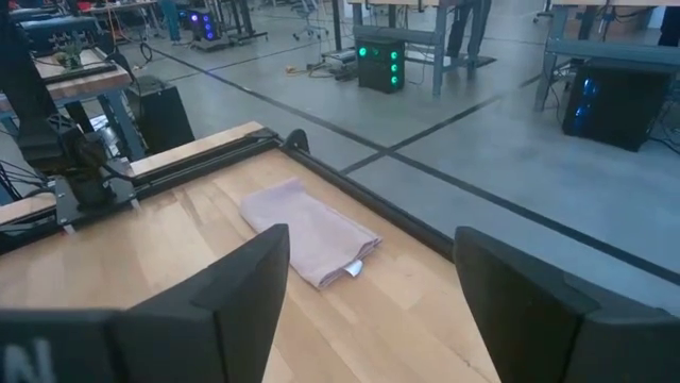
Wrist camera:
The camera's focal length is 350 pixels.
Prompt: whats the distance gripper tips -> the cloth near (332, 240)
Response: Distance is 38.5 centimeters.

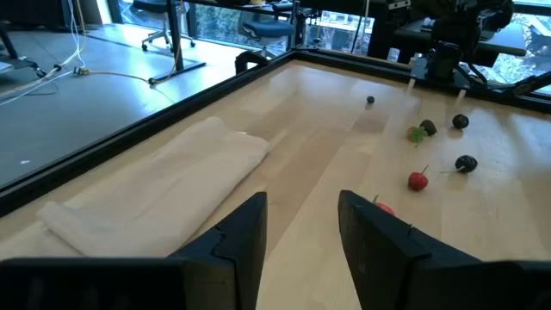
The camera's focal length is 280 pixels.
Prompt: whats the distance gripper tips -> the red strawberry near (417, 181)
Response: Distance is 27.8 centimeters.

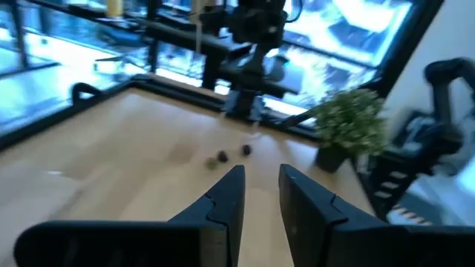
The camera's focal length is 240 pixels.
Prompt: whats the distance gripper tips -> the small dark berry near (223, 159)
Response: Distance is 44.0 centimeters.

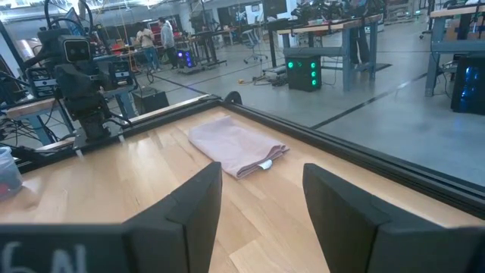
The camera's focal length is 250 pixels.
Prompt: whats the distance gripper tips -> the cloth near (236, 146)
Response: Distance is 38.0 centimeters.

